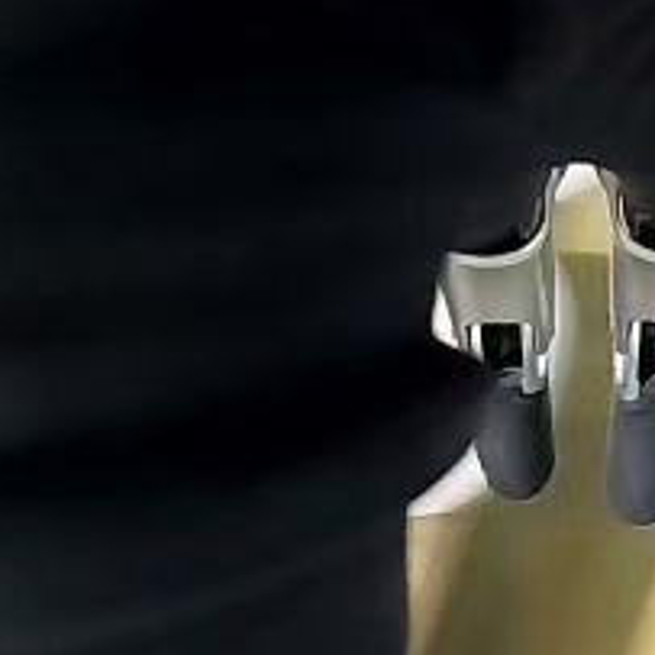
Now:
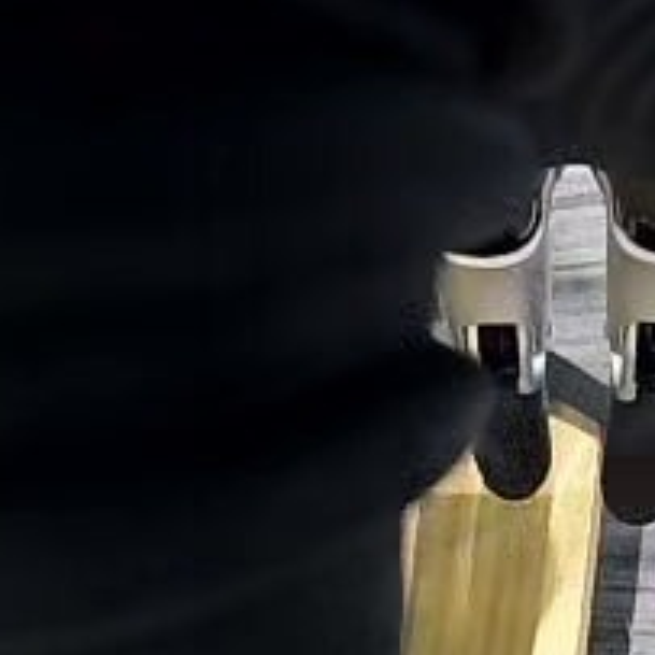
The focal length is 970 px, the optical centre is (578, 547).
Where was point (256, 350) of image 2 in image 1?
on the gripper
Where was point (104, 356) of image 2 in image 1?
on the gripper
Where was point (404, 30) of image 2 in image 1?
on the gripper
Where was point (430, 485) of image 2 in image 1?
on the gripper
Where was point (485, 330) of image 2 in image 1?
on the gripper
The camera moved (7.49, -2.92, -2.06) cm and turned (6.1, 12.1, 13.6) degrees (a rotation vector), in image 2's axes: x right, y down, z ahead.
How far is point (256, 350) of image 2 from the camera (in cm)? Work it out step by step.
Same point in image 1: it moves with the camera, so can't triangulate
Depth by eye: about 4.8 cm
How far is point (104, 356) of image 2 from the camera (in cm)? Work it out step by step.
Same point in image 1: it moves with the camera, so can't triangulate
Depth by eye: about 4.4 cm
